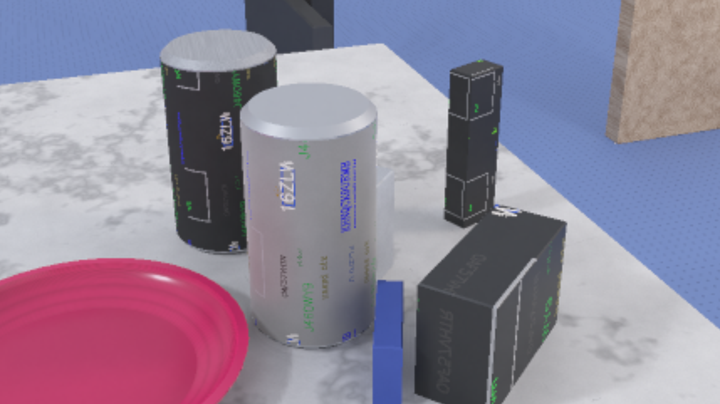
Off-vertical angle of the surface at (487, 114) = 0°
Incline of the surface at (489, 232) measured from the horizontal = 0°
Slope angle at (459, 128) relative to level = 90°
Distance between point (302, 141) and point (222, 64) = 107 mm
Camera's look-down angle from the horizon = 28°
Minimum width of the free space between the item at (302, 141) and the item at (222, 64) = 41 mm
